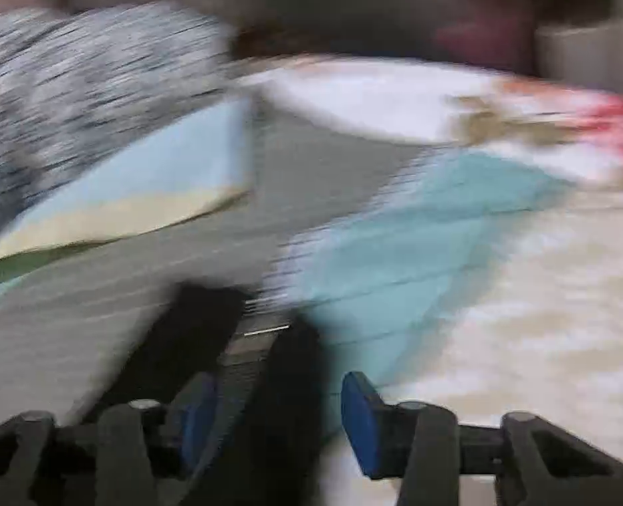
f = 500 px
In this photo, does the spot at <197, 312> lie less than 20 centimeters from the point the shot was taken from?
no
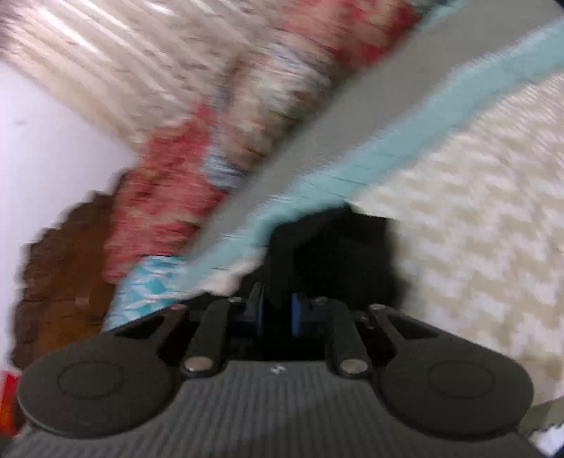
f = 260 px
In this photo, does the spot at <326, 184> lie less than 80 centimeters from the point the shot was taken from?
yes
